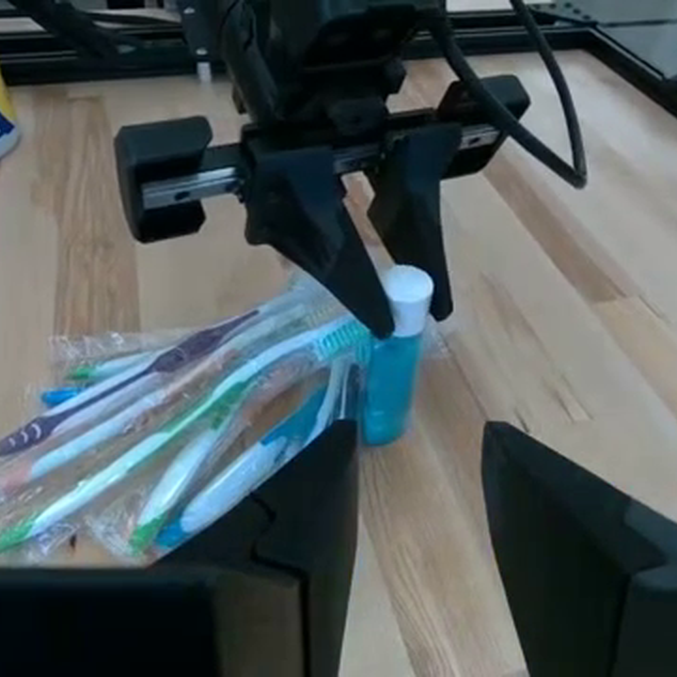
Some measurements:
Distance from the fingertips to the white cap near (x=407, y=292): 14 centimetres.
